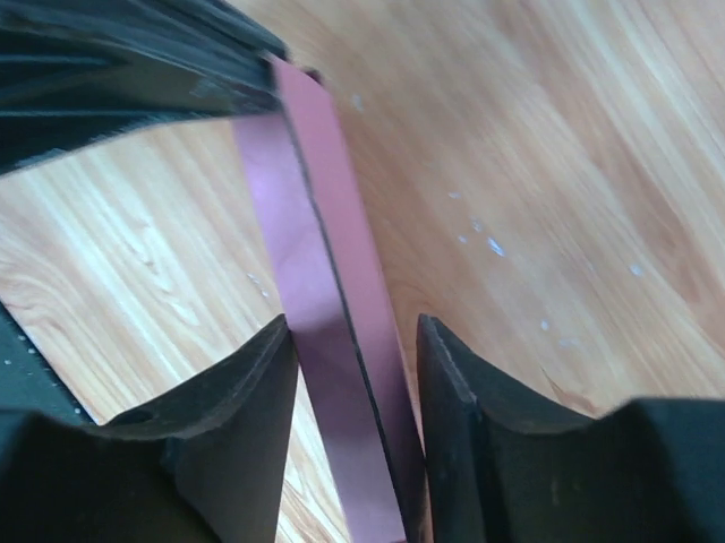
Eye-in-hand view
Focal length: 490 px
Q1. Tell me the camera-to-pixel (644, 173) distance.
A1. Roughly 181 mm.

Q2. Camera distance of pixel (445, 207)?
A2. Maybe 194 mm.

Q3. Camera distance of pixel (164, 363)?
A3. The depth is 230 mm.

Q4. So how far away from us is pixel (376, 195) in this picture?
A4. 197 mm or so.

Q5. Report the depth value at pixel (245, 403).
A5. About 82 mm from the camera.

